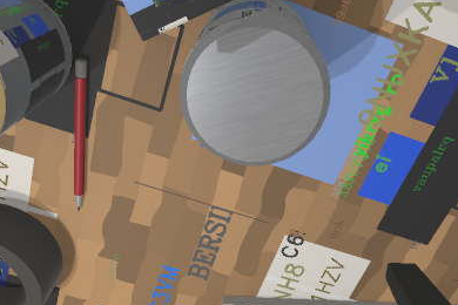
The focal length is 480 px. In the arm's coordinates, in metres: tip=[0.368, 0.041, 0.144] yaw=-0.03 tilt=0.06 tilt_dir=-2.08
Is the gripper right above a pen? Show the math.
Pen: pixel (80, 129)
Going straight down, the gripper lands at: (223, 108)
Gap right in the image ≈ -0.111 m
Gap up in the image ≈ -0.051 m
Image right, in the arm's axes = (cos(yaw), sin(yaw)) = (cos(-0.03), sin(-0.03)) = (1.000, -0.030)
Image up, in the arm's axes = (-sin(yaw), cos(yaw)) = (0.030, 1.000)
Move = gap right × image right + gap up × image up = -0.111 × (1.000, -0.030) + (-0.051) × (0.030, 1.000) = (-0.113, -0.048) m
Target = tip + move = (0.368, 0.041) + (-0.113, -0.048) = (0.255, -0.007) m
Distance to move = √((-0.113)² + (-0.048)²) = 0.123 m
Lined up (within 0.02 m)? 0.123 ≥ 0.02, so no
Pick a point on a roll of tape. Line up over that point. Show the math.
Roll of tape: pixel (4, 242)
Going straight down, the gripper lands at: (223, 108)
Gap right in the image ≈ -0.168 m
Gap up in the image ≈ -0.128 m
Image right, in the arm's axes = (cos(yaw), sin(yaw)) = (cos(-0.03), sin(-0.03)) = (1.000, -0.030)
Image up, in the arm's axes = (-sin(yaw), cos(yaw)) = (0.030, 1.000)
Move = gap right × image right + gap up × image up = -0.168 × (1.000, -0.030) + (-0.128) × (0.030, 1.000) = (-0.172, -0.123) m
Target = tip + move = (0.368, 0.041) + (-0.172, -0.123) = (0.196, -0.082) m
Distance to move = √((-0.172)² + (-0.123)²) = 0.211 m
Already lined up (within 0.02 m)? 0.211 ≥ 0.02, so no
